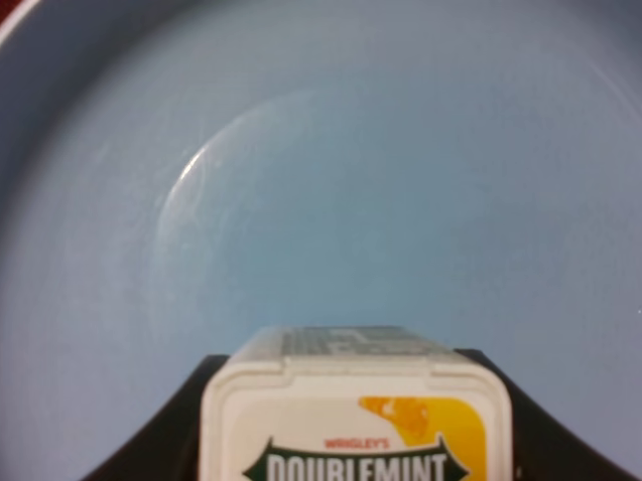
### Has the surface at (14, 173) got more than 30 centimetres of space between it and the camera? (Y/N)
N

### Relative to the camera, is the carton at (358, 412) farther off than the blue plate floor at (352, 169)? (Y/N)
N

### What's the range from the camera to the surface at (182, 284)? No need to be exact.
~17 centimetres

